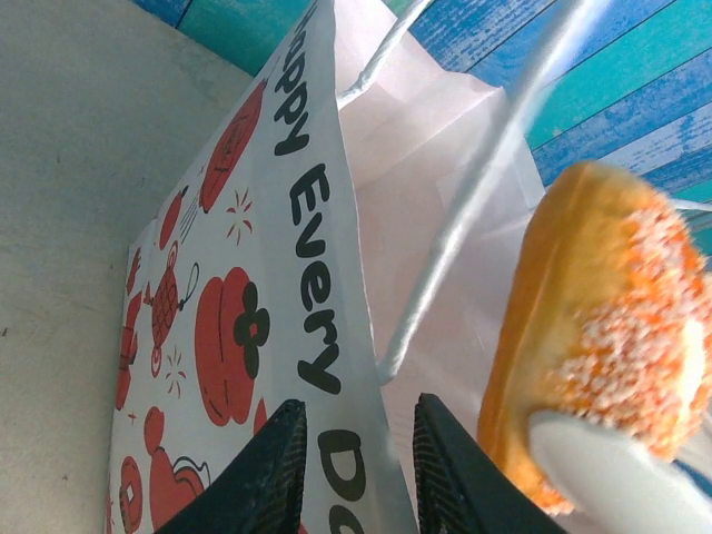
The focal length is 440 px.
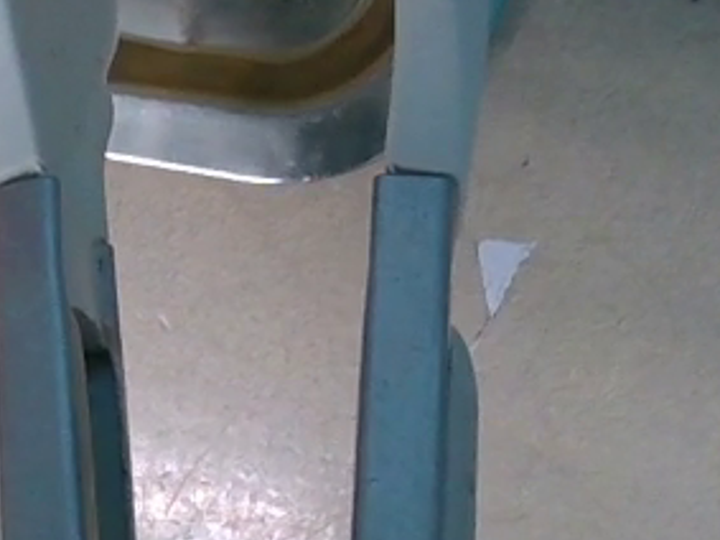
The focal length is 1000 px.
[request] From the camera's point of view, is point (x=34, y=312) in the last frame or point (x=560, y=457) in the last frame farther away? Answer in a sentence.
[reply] It would be point (x=560, y=457) in the last frame.
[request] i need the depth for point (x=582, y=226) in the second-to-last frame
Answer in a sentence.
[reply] It's about 10.5 cm away.
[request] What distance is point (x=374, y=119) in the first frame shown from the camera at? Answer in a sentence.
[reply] It's about 21.0 cm away.
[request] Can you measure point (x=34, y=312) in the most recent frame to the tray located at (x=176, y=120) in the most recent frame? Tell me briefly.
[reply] Somewhere around 9.0 cm.
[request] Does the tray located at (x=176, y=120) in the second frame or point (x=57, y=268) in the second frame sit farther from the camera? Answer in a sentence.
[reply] The tray located at (x=176, y=120) in the second frame is further.
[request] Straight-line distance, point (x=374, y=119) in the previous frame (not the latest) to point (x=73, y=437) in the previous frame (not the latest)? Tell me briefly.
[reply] About 26.1 cm.
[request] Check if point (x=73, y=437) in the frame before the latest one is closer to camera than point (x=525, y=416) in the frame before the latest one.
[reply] No.
